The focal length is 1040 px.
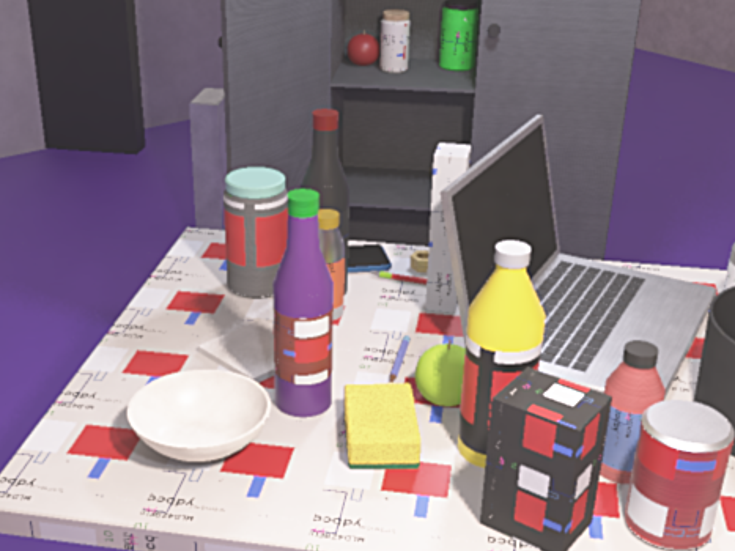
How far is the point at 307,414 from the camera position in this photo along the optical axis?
1057 mm

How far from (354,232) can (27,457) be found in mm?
1819

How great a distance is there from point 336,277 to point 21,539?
2.998ft

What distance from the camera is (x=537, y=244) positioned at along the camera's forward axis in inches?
52.54

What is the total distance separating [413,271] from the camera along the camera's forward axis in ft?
4.52

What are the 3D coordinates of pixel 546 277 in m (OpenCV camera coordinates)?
(0.229, 0.003, 1.339)

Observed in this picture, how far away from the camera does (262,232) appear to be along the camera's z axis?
4.100 feet

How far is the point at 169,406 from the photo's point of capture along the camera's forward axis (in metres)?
1.04

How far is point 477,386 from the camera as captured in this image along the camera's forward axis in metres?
0.96

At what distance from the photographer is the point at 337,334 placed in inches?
47.93

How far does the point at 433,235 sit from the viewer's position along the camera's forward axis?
48.60 inches

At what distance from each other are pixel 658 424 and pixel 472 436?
0.18m

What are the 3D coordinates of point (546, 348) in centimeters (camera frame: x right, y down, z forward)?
(20.1, 8.2, 117.4)

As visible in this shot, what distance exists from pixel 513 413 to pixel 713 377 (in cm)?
27.9

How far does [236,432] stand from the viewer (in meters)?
1.02

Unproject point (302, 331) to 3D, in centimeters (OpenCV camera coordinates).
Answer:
(-6.3, 5.4, 101.4)
